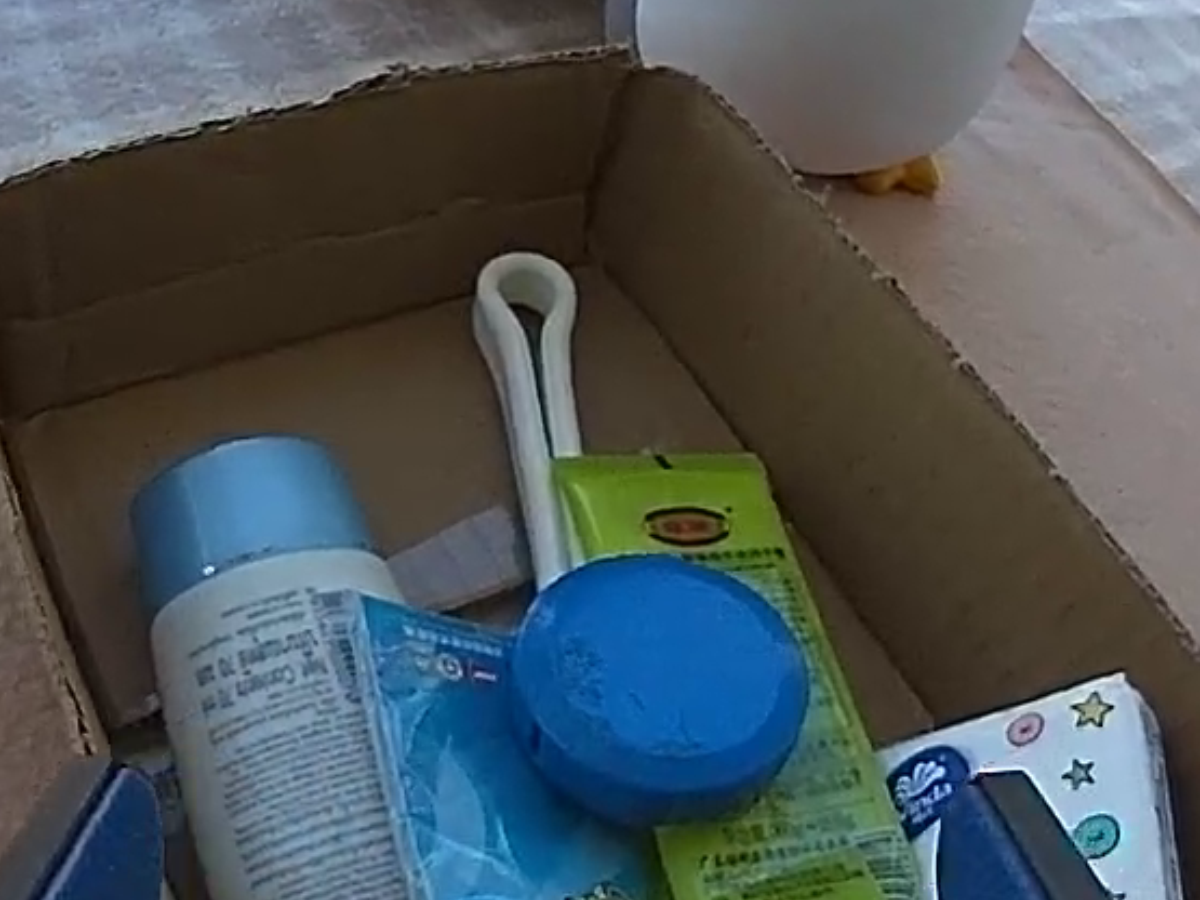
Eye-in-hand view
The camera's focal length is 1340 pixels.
Q1. In a per-half count of items, which half's total, left or right, does the box at (165, 297) not add to?
A1. right

Q2. Is the horizontal gap from the white bottle at (247, 531) to the left edge bigger than half the image width?
A2. no

Q3. To bring the blue disc toward the white bottle at (247, 531), should the gripper drag it leftward in the image?
A3. yes

